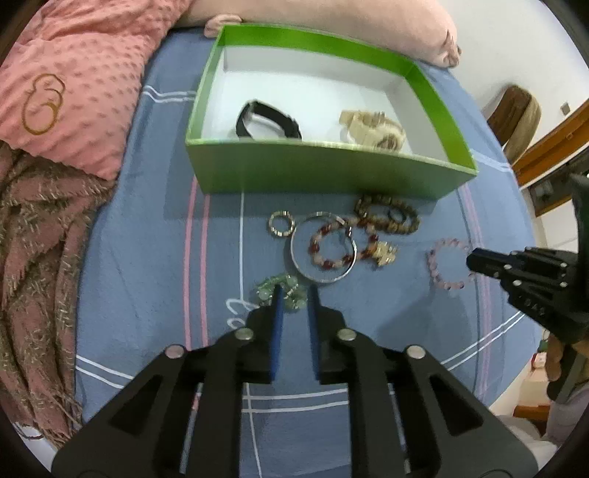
Looking at this photo, would you say the black watch at (266,121) is nearer to the camera than the surface at (245,392)? Yes or no?
No.
What's the distance from my viewpoint to the surface at (350,281)?
Roughly 19.1 centimeters.
Is the green box at (324,169) more distant from the camera than 30 centimeters? Yes or no?
No.
How much distance separates the camera from the surface at (113,172)?
Roughly 16.0 centimeters.
Report the depth value at the surface at (155,266).
Roughly 16.0 centimeters.
How far away does the surface at (309,269) sit from the point where this was shot?
Roughly 18.7 centimeters.
Q: distance between the green box at (324,169) and the surface at (380,332)?
Roughly 15.1 centimeters.
The surface at (148,203) to the black watch at (266,121), how far?
Roughly 14.6 centimeters.
